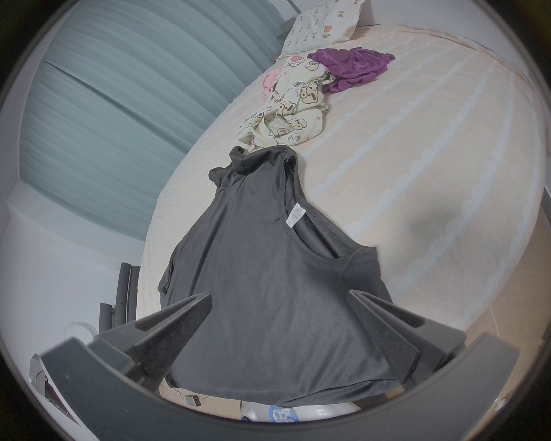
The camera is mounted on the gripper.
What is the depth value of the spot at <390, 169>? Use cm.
It's 15.3 centimetres away.
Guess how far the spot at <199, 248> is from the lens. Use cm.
About 33.5 centimetres.
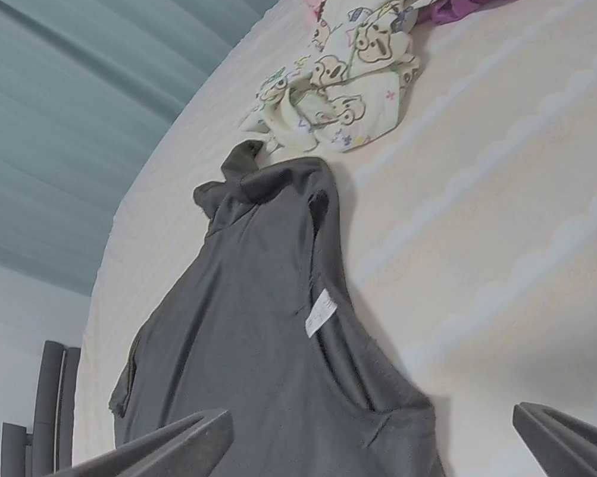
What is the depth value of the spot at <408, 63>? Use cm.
It's 25.4 centimetres away.
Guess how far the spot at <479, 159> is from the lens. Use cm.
About 18.3 centimetres.
